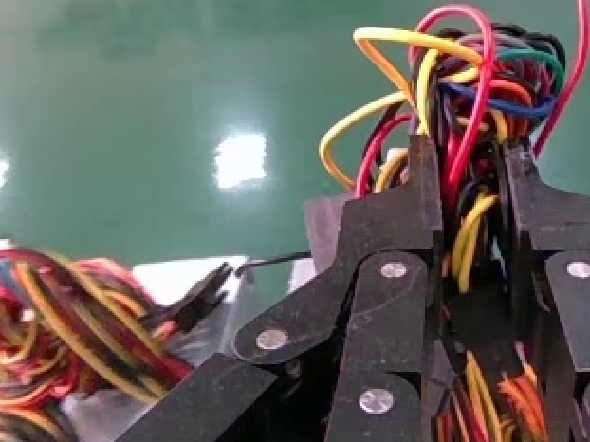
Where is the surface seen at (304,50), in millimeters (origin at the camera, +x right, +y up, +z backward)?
(41, 630, -3034)

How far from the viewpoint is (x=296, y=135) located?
8.385 feet

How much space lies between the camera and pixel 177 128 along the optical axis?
265.7 cm

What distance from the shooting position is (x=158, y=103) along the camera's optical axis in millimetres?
2805

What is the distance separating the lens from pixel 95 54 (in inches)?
123.97

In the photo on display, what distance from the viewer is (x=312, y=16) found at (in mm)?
3257

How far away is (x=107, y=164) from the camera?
2.53 m

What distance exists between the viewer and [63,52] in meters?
3.17

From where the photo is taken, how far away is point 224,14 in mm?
3343

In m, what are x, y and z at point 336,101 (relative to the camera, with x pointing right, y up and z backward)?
(0.142, 0.393, -2.706)

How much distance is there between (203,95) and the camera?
9.222 ft
